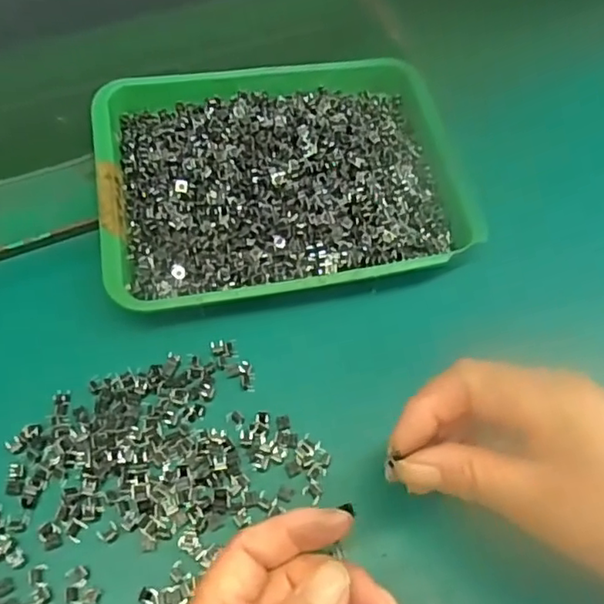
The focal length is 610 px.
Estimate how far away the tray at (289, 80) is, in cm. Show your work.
Edges: (98, 216), (471, 186)
Physical span ≈ 22.9 cm
Span in the image = √((471 − 98)² + (216 − 186)²) = 374 px
Distance = focal length × physical span / span in the image = 610 × 22.9 / 374 = 37.4 cm
